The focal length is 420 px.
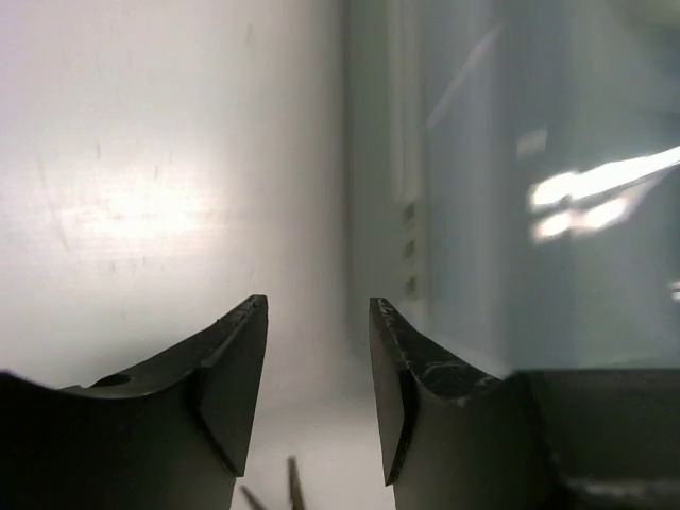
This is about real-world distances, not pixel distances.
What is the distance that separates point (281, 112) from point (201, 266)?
0.129 m

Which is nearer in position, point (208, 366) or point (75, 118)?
point (208, 366)

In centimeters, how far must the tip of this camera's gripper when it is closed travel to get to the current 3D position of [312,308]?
16.9

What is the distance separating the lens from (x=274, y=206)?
30.6cm

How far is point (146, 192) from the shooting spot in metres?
0.267

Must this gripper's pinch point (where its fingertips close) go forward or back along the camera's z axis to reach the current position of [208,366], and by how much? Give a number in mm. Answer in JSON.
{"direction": "back", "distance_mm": 63}

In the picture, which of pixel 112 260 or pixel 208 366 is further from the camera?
pixel 112 260

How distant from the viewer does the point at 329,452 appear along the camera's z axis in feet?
1.048

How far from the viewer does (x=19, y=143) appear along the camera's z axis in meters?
0.238

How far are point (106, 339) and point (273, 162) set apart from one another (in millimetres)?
163

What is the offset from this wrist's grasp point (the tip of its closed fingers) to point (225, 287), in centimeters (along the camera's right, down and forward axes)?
(-6.8, 0.3, 13.9)

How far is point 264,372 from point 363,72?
0.241 m

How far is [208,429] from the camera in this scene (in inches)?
3.41

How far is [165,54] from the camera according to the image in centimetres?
27.5

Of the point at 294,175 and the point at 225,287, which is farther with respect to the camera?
the point at 294,175

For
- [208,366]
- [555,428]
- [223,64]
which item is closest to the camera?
[555,428]

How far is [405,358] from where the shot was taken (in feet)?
0.294

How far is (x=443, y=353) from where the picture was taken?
0.305ft

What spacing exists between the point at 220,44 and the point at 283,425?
0.908 ft

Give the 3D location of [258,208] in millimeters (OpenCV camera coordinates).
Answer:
(-53, -36, 301)

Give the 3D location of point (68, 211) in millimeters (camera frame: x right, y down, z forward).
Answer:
(-158, -28, 247)

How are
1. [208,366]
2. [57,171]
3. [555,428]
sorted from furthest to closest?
[57,171], [208,366], [555,428]

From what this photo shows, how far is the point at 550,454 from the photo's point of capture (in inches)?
1.34

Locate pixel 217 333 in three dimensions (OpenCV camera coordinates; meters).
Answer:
(-0.029, 0.019, 0.106)

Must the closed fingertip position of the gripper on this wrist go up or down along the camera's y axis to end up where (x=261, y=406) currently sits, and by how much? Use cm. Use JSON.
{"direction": "down", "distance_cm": 8.8}

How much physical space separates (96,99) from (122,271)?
0.108 metres

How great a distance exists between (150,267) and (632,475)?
0.274 m
